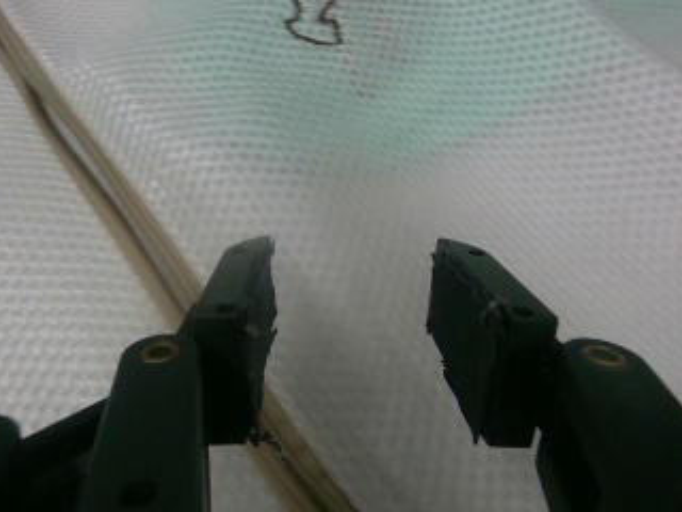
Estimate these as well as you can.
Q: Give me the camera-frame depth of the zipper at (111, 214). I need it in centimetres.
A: 14.6 centimetres
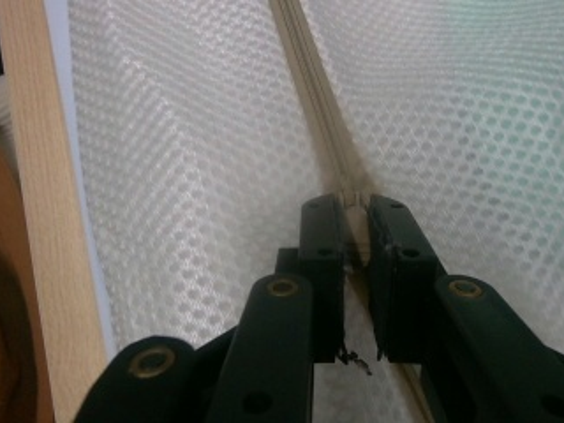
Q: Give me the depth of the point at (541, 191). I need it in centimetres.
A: 11.2 centimetres
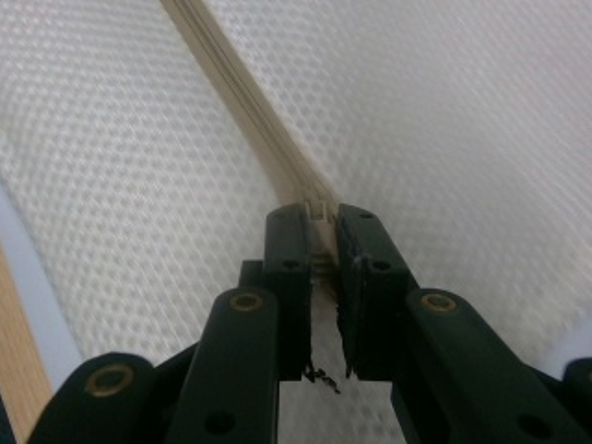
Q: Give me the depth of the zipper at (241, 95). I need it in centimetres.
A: 11.8 centimetres
